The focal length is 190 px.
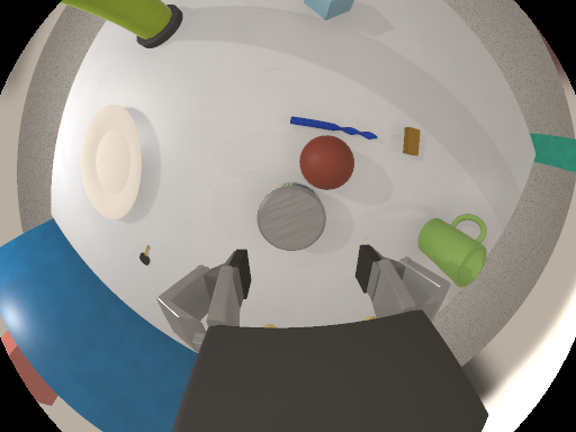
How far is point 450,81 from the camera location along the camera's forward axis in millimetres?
185

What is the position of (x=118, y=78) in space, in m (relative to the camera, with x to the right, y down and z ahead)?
(-0.312, -0.254, 0.194)

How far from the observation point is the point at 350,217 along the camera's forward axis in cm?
26.6

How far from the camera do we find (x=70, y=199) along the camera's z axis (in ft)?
0.89

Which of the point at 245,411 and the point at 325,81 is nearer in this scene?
the point at 245,411

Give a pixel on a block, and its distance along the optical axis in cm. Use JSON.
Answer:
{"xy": [411, 141], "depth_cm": 21.5}

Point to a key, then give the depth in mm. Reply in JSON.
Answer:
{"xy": [145, 257], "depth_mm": 300}

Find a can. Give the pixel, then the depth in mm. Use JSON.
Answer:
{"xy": [291, 216], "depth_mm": 231}

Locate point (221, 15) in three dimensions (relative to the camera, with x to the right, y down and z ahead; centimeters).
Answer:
(-10.2, -30.7, 16.9)

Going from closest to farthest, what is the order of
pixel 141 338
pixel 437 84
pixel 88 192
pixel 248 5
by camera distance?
1. pixel 248 5
2. pixel 437 84
3. pixel 88 192
4. pixel 141 338

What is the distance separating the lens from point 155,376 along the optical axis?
285mm

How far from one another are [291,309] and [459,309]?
1.97m

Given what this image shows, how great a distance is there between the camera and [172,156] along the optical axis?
0.24m

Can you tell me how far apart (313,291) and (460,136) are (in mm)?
370

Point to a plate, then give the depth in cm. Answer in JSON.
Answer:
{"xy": [111, 161], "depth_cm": 24.1}

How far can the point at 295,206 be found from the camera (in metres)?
0.23

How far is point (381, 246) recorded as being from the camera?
0.28 m

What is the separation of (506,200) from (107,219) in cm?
88.4

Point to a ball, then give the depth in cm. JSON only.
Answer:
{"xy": [326, 162], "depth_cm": 18.3}

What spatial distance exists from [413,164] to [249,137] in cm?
23.5

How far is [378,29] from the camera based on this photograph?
0.17 m

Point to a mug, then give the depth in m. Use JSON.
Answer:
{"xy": [455, 249], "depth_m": 0.187}

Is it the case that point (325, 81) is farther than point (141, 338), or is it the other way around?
point (141, 338)
